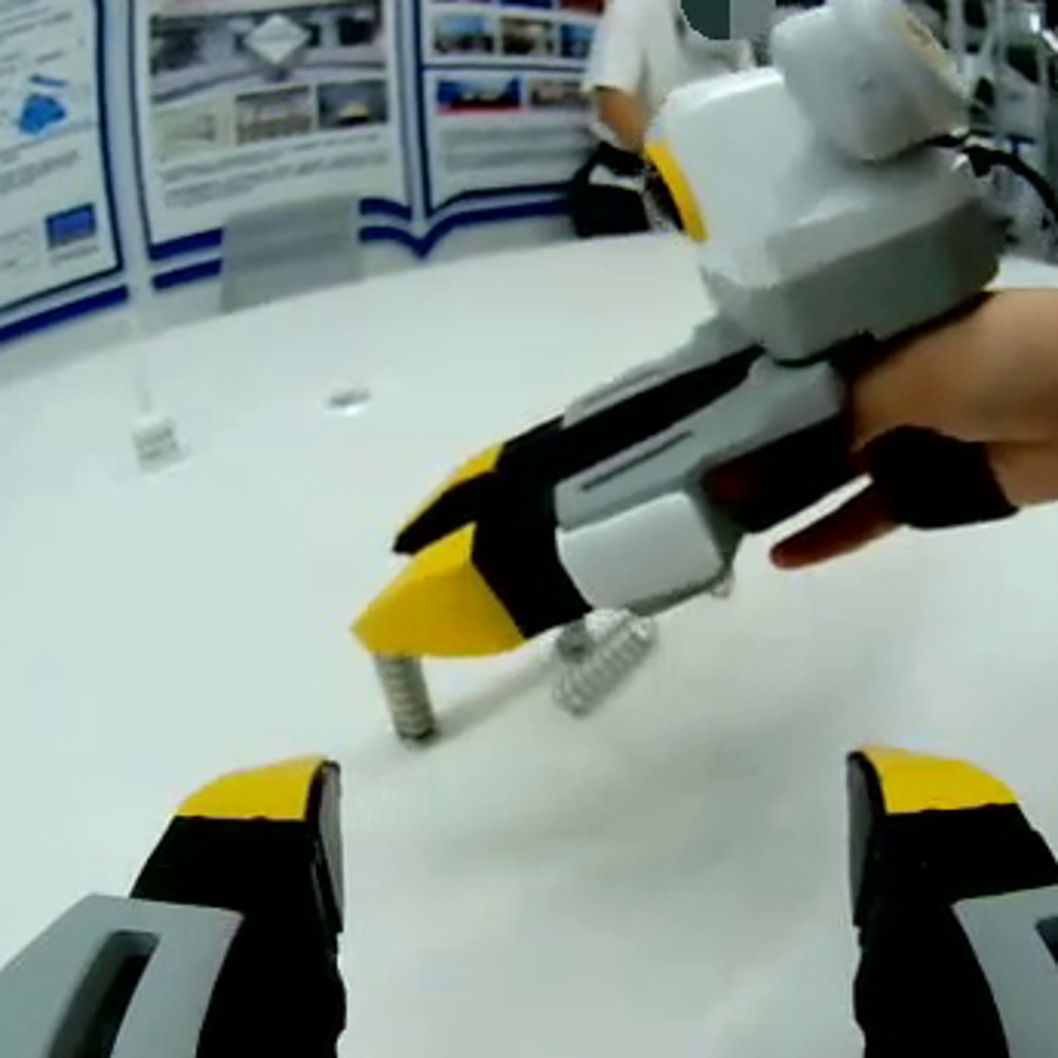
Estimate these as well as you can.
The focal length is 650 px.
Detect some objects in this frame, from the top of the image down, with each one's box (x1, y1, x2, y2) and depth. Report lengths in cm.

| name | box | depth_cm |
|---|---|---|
| gray chair | [221, 199, 362, 313] | 161.7 |
| metal spring | [552, 613, 656, 718] | 24.9 |
| metal spring | [374, 656, 439, 742] | 20.1 |

